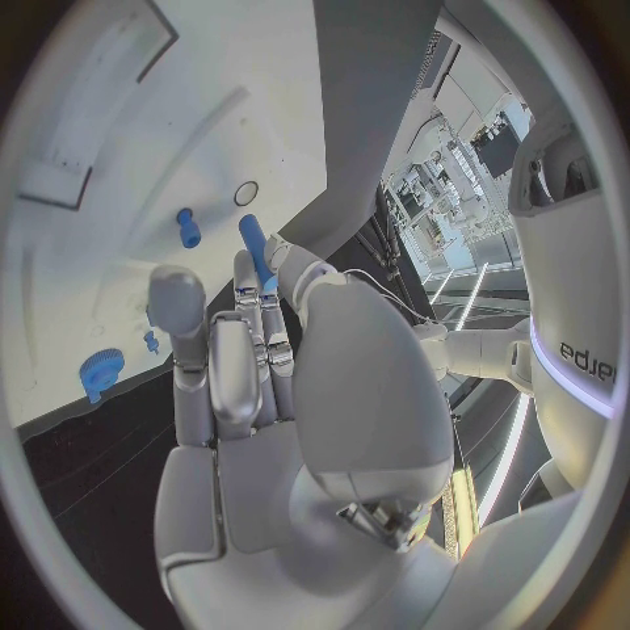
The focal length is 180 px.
Give me the depth of the spot at pixel column 158, row 399. [centimeters] -> 61.3 centimeters
How far is the small blue peg located at column 189, row 227 beyond the spot at pixel column 171, row 163 as seen from the camera in centimeters? -> 2.8 centimeters
Tell me how much more distant the spot at pixel column 358, row 135 is than the spot at pixel column 318, row 135. [centimeters] -> 3.1 centimeters
Can you measure the spot at pixel column 318, row 135 to the small blue peg located at column 189, row 227 in centimeters? -> 12.5 centimeters
Which one's further back, the spot at pixel column 280, row 121 or the spot at pixel column 379, row 242? -> the spot at pixel column 379, row 242
